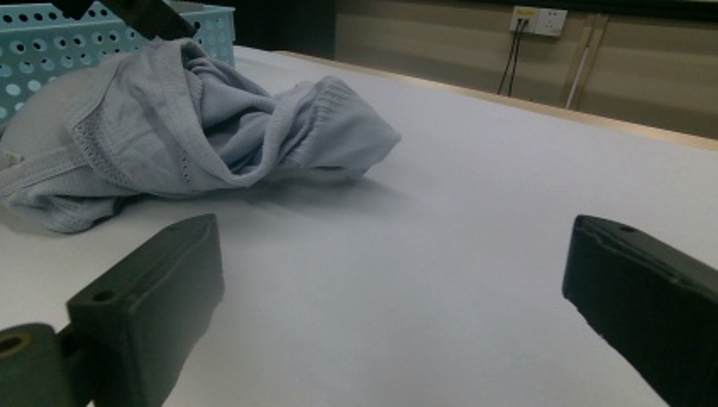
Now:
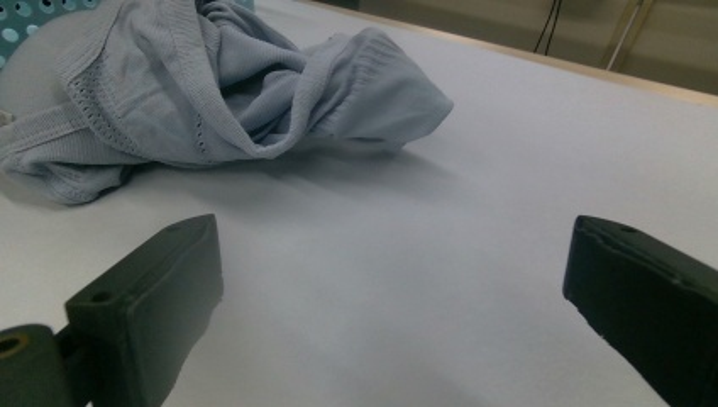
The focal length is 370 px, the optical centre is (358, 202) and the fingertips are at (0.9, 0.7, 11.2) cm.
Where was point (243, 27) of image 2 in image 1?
[222, 78]
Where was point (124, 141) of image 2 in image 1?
[118, 175]
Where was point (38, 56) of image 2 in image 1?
[45, 106]
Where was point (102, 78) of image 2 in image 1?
[102, 123]
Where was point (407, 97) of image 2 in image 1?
[360, 131]
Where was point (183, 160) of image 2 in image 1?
[170, 190]
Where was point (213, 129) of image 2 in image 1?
[196, 162]
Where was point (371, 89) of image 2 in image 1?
[330, 125]
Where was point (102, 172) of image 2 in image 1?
[97, 203]
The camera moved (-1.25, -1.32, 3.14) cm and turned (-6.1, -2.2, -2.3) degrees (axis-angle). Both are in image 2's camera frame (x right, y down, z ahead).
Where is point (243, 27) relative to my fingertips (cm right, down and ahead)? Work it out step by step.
Match in image 1: (222, 78)
Lens distortion: small
Without the rotation = (222, 78) rotated by (6.1, 2.2, 2.3) degrees = (238, 29)
Shift in x = 238 - 243 = -5 px, too small to triangulate
Depth by eye ≈ 19.6 cm
Right of the camera ≈ -6.2 cm
Down from the camera ≈ -9.4 cm
Offset = (right, down, depth) - fingertips = (-6.2, -9.4, 19.6) - (0.9, 0.7, 11.2) = (-7.1, -10.1, 8.4) cm
Between the fingers? no
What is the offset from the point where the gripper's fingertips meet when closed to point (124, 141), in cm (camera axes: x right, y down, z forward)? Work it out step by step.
Match in image 1: (118, 175)
Lens distortion: small
Without the rotation = (118, 175) rotated by (6.1, 2.2, 2.3) degrees = (136, 127)
Shift in y = 127 - 141 = -14 px
Pixels from centre = 127 - 202 = -75 px
Depth = (focal length * move down - pixels from centre * move ahead) / shift = (370 * (-1.32) - (-75) * 3.14) / (-14) = (-488.4 - (-235.5)) / (-14) = -252.9 / (-14) = 18.1 cm
Right of the camera = (x - centre x) * depth / focal length = (124 - 358) * 18.1 / 370 = -11.4 cm
Down from the camera = (y - centre y) * depth / focal length = (141 - 202) * 18.1 / 370 = -3.0 cm
Offset = (right, down, depth) - fingertips = (-11.4, -3.0, 18.1) - (0.9, 0.7, 11.2) = (-12.3, -3.7, 6.9) cm
Between the fingers? no
